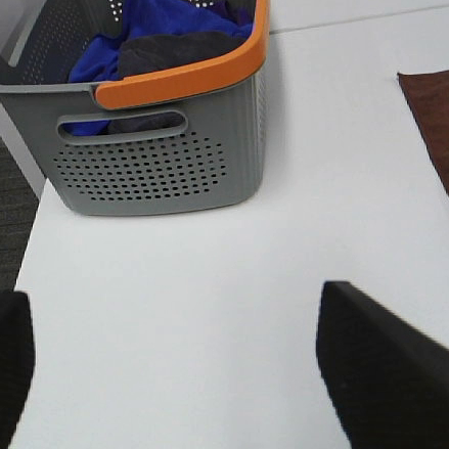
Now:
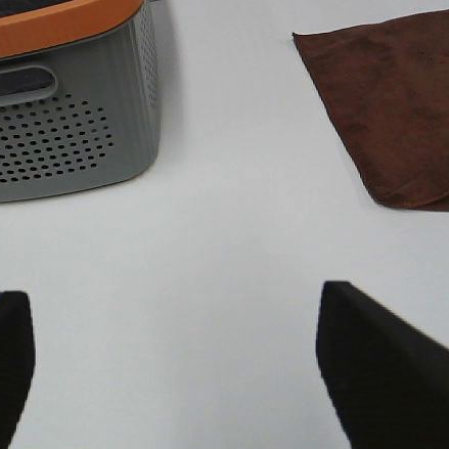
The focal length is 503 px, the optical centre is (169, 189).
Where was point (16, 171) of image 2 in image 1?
[141, 191]
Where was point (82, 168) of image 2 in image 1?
[196, 192]
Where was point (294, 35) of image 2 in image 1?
[398, 74]
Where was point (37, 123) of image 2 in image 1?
[165, 154]
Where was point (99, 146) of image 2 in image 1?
[213, 175]
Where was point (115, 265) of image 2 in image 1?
[221, 280]
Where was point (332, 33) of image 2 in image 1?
[438, 74]
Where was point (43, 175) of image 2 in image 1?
[163, 196]
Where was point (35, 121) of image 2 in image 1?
[163, 152]
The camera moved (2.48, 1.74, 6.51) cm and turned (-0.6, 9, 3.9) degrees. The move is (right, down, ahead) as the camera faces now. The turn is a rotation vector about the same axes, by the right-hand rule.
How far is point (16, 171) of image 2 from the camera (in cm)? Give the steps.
Same point in image 1: (141, 191)
Lens distortion: small
With the camera's turn undone = (141, 191) rotated by (0.6, -9, -3.9) degrees = (60, 190)
Shift in x = 60 - 16 = 44 px
Pixels from centre = 60 - 169 = -109 px
Depth = (focal length * move right - pixels from centre * move ahead) / shift = (503 * 2.48 - (-109) * 6.51) / 44 = (1247.44 - (-709.59)) / 44 = 1957.03 / 44 = 44.5 cm
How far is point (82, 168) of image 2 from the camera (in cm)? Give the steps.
Same point in image 1: (196, 192)
Lens distortion: small
With the camera's turn undone = (196, 192) rotated by (0.6, -9, -3.9) degrees = (117, 188)
Shift in x = 117 - 82 = 35 px
Pixels from centre = 117 - 169 = -52 px
Depth = (focal length * move right - pixels from centre * move ahead) / shift = (503 * 2.48 - (-52) * 6.51) / 35 = (1247.44 - (-338.52)) / 35 = 1585.96 / 35 = 45.3 cm
